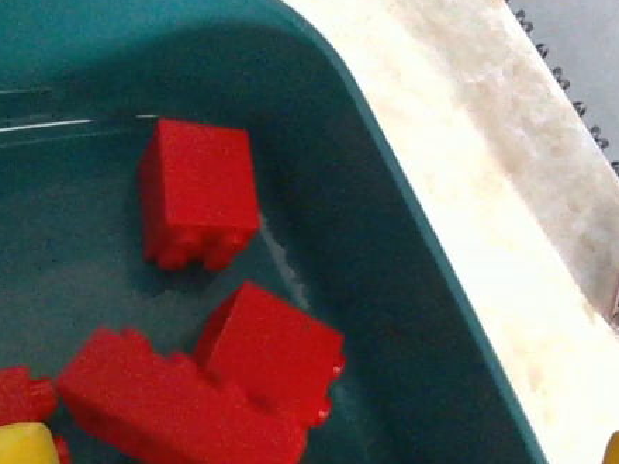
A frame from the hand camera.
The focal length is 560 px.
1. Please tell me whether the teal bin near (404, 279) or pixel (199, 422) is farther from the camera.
The teal bin near (404, 279)
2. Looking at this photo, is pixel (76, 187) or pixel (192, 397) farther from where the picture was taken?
Pixel (76, 187)
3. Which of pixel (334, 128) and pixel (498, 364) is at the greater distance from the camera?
Pixel (334, 128)
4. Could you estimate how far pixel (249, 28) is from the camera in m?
0.187 m
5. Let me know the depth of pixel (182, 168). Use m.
0.181 m
